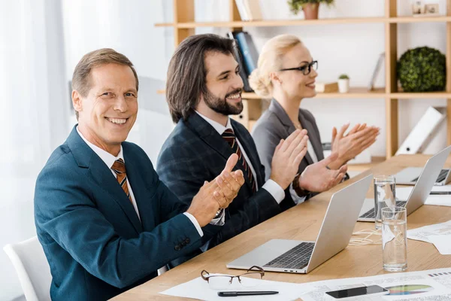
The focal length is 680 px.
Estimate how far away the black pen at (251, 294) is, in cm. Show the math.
Edge pixels: (217, 294), (278, 293)
Physical size parallel to the image plane: about 14.4 cm
Apparent size = sqrt((278 - 217)^2 + (294 - 293)^2) = 61 px
Distance from the camera = focal length * physical size / apparent size = 680 * 14.4 / 61 = 160.5 cm
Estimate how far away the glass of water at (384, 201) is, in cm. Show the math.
Edge pixels: (379, 175), (380, 228)
Physical size parallel to the image plane: about 17.5 cm
Apparent size = sqrt((380 - 379)^2 + (228 - 175)^2) = 53 px
Distance from the camera = focal length * physical size / apparent size = 680 * 17.5 / 53 = 224.5 cm
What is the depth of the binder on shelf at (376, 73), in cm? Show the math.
Edge pixels: (383, 51), (370, 90)
Physical size parallel to the image plane: about 26.4 cm
Apparent size = sqrt((383 - 370)^2 + (90 - 51)^2) = 41 px
Distance from the camera = focal length * physical size / apparent size = 680 * 26.4 / 41 = 437.9 cm
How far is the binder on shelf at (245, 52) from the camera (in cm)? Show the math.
Edge pixels: (234, 32), (249, 74)
Physical size parallel to the image plane: about 30.2 cm
Apparent size = sqrt((249 - 234)^2 + (74 - 32)^2) = 45 px
Distance from the camera = focal length * physical size / apparent size = 680 * 30.2 / 45 = 456.4 cm
